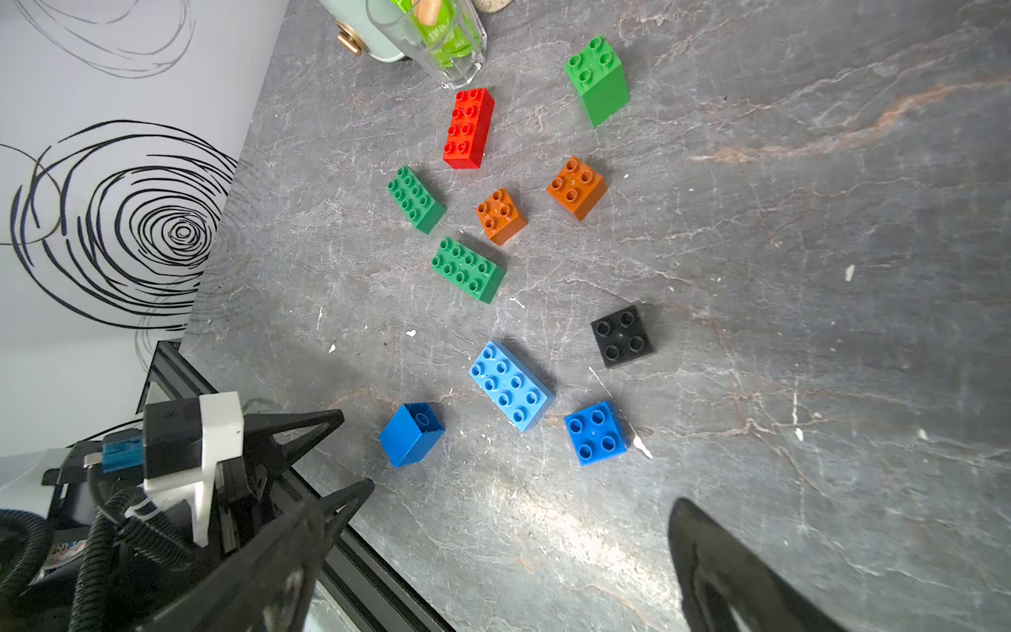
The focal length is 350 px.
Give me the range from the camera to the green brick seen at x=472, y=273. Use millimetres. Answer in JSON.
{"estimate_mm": 302}
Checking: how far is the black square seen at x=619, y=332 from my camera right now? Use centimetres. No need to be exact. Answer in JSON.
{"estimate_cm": 24}
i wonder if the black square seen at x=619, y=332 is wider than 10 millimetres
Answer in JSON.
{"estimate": true}
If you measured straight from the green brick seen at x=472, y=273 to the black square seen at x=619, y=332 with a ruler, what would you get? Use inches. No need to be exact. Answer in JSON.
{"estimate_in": 5}
